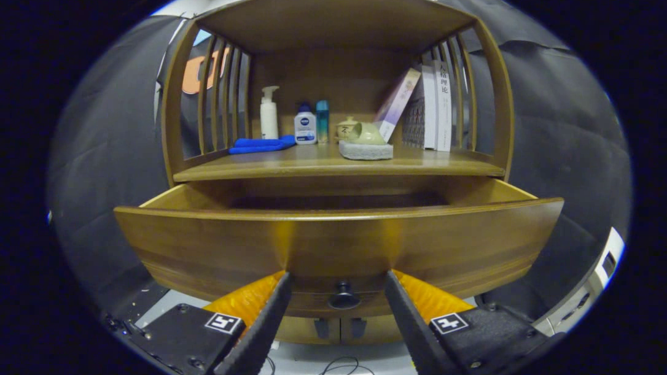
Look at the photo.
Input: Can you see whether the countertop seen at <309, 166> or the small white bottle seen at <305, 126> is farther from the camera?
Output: the small white bottle
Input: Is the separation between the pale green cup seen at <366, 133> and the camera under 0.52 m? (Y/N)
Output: Y
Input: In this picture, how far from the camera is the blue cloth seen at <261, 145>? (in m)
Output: roughly 0.440 m
